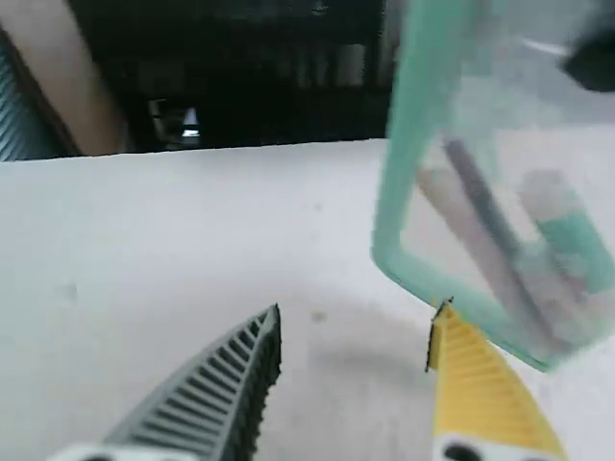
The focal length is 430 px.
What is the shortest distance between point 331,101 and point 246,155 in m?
0.212

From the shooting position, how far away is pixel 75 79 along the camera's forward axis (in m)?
1.097

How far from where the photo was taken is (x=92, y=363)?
0.967ft

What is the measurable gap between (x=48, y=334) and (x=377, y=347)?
0.769ft

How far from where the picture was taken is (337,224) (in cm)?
40.4

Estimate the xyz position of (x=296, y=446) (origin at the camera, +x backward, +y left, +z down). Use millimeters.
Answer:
(-254, 6, 126)

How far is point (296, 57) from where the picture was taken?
2.017ft

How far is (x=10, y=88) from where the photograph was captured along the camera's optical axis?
88.1 centimetres

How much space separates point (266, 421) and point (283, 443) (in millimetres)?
17

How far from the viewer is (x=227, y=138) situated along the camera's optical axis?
0.687 metres

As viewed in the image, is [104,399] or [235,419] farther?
[104,399]

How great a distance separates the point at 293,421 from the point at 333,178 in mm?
264

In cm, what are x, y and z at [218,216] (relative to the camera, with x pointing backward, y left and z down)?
(-41.2, 8.4, -1.2)

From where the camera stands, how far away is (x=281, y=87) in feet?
2.095

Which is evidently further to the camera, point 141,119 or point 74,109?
point 141,119

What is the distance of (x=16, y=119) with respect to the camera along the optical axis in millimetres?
890

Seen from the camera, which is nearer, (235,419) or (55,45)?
(235,419)

